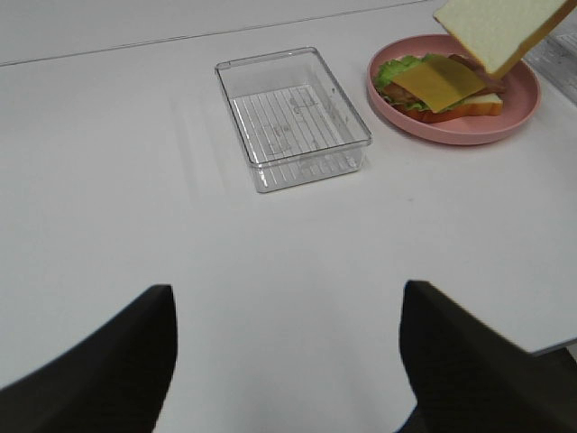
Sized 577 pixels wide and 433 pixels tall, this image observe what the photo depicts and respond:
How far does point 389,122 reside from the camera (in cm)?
55.5

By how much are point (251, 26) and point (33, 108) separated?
33.7 cm

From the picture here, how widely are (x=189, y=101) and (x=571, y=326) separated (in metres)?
0.48

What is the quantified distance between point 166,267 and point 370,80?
1.108 feet

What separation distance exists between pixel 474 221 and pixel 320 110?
0.759 feet

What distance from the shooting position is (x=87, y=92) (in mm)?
594

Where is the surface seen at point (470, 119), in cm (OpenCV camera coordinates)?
(22.4, -9.4, 54.7)

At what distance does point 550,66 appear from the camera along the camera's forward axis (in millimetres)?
607

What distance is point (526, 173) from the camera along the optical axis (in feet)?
1.63

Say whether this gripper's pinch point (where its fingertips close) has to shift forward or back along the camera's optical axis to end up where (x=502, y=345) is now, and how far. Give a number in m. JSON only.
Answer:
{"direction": "back", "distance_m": 0.036}

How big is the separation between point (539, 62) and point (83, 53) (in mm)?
649

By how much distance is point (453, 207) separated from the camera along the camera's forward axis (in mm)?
465

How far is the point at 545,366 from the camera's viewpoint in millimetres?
78

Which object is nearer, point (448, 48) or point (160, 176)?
point (160, 176)

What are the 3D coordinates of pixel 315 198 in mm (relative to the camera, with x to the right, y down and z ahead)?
(30, 2, 473)

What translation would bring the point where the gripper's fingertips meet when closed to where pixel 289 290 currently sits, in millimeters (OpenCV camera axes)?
(3, 53, 281)

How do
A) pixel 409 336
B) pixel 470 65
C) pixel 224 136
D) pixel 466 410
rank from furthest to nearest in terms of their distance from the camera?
pixel 470 65 → pixel 224 136 → pixel 409 336 → pixel 466 410

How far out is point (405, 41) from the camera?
2.041ft

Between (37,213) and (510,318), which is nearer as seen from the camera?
(510,318)

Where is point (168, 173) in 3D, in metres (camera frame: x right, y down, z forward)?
(-0.133, -0.026, 0.498)

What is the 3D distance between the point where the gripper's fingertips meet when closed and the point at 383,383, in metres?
0.27

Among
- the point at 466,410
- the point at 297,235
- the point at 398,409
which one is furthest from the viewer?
the point at 297,235

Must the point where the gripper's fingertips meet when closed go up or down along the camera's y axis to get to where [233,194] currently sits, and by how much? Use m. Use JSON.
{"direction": "up", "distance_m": 0.034}

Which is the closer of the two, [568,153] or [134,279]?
[134,279]

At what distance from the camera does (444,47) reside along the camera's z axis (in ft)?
2.06

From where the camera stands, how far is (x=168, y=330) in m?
0.11

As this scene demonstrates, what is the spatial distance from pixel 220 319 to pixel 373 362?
13.2 cm
